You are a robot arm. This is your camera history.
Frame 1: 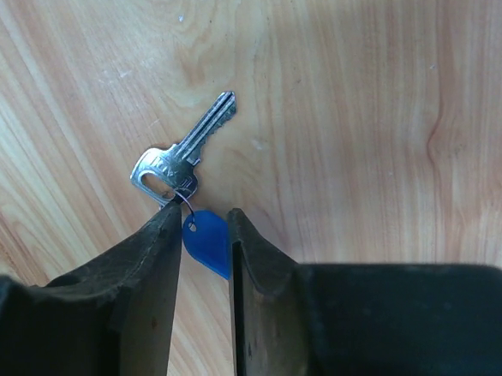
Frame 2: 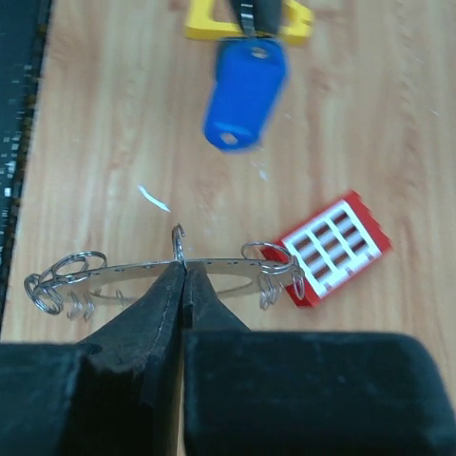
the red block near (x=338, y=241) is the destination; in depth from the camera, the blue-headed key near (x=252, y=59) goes farther
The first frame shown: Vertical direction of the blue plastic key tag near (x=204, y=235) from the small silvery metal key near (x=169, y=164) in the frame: down
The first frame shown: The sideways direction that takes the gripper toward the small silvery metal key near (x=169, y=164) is left.
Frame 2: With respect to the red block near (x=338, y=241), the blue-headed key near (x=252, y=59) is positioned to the left in the frame.
